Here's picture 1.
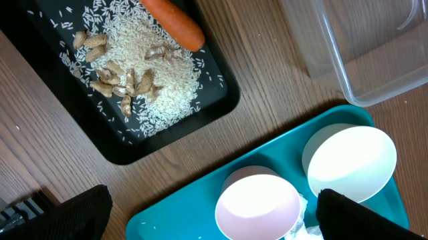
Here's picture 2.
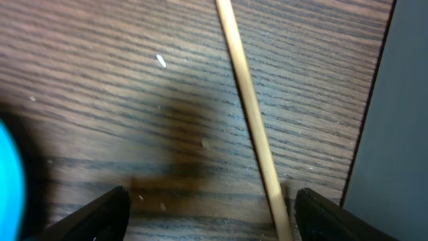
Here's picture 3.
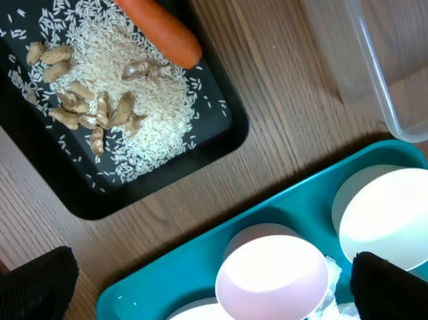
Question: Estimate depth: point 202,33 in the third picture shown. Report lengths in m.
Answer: 0.245 metres

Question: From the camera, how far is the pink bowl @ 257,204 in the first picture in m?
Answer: 0.348 metres

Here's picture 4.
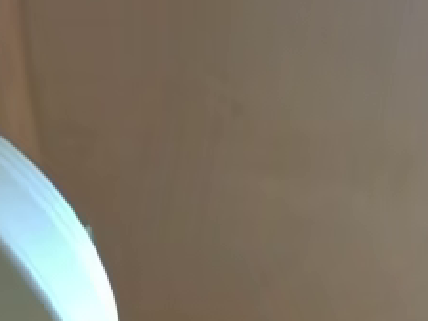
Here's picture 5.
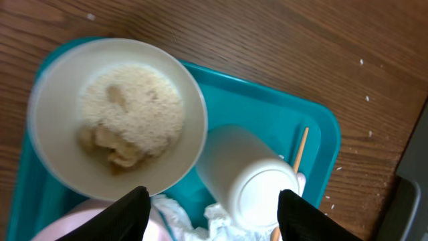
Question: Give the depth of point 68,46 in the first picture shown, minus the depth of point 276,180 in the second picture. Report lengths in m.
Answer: 0.153 metres

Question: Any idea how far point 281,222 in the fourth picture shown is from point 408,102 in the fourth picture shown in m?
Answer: 0.278 metres

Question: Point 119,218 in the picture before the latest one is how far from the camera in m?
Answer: 0.950 metres

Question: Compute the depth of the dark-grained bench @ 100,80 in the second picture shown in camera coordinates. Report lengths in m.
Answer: 0.104 metres

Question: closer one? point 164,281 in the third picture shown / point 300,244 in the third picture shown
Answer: Point 300,244 in the third picture shown

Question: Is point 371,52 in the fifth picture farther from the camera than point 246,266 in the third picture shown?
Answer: No

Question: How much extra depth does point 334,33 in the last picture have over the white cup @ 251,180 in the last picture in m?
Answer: 0.093 metres

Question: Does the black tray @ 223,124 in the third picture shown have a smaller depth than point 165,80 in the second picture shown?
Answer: No

